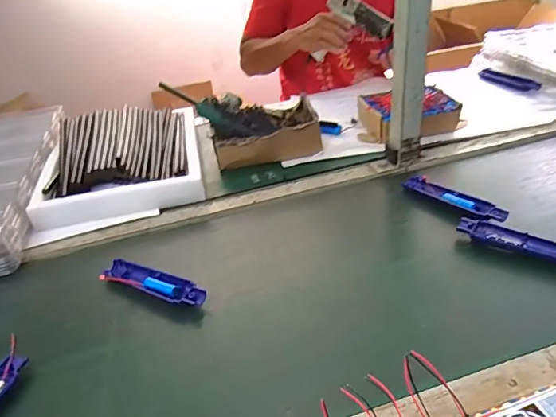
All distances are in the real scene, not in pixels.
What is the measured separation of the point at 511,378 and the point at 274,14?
1099 mm

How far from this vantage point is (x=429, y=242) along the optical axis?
675 mm

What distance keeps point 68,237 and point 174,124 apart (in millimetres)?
351

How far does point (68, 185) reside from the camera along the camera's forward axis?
77.5 centimetres

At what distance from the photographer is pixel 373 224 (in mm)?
716

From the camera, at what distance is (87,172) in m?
0.781

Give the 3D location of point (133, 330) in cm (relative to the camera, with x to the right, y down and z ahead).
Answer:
(-17.9, 15.1, 56.1)

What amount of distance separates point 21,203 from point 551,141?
95.8 centimetres

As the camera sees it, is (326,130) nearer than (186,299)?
No

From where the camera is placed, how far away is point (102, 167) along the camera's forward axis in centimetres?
79.8

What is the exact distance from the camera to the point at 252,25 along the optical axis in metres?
1.279

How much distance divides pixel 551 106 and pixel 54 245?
100.5 centimetres

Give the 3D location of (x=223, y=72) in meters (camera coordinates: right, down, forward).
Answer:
(-0.304, -0.757, 2.525)

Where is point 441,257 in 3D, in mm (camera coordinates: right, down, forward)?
(233, 70, 644)

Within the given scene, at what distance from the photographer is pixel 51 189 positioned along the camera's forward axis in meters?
0.775

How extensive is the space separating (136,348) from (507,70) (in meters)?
1.104

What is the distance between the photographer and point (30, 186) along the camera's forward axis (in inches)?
31.00

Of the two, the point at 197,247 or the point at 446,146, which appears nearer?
the point at 197,247

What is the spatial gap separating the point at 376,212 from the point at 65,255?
49.7 centimetres

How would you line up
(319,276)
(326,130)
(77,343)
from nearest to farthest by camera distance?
(77,343) → (319,276) → (326,130)

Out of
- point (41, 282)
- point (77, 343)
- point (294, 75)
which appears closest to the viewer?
point (77, 343)

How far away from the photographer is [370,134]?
3.018 feet

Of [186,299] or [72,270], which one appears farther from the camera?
[72,270]
